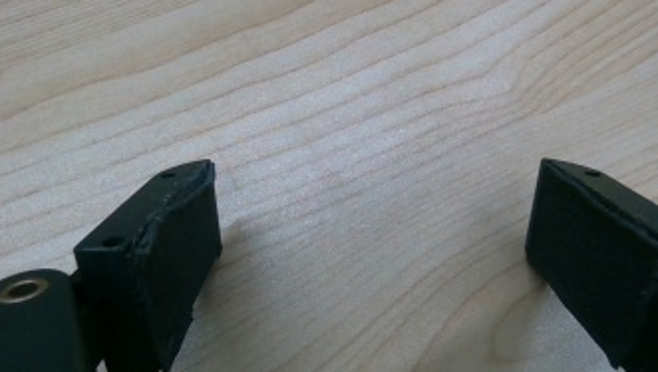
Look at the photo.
Point (229, 48) further away than point (140, 357)?
yes
How far off is point (165, 60) from whoever took this picture?
I'd say 0.131 m.
What's the distance between point (517, 120) and point (165, 60)?
0.104 m
Give the depth of point (601, 168) relative to the camera.
0.112 m from the camera.
what is distance of point (96, 193) to the camera
I'd say 0.112 m.
Which one is more distant from the lens: point (629, 307) or point (517, 120)?
Point (517, 120) is more distant.
What's the 3D distance point (96, 193) to point (601, 168)?
Straight line: 0.132 m.
